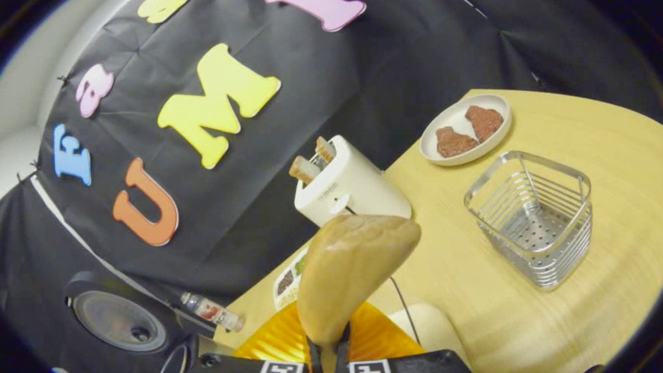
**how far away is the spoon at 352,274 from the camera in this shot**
Approximately 3.1in.

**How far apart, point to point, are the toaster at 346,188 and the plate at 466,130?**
That's roughly 12.0in.

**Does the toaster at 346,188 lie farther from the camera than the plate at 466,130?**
No

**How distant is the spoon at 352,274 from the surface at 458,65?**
About 30.7in apart.

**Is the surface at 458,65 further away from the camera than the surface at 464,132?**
Yes

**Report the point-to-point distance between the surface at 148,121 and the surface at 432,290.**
They're about 36.4in apart.

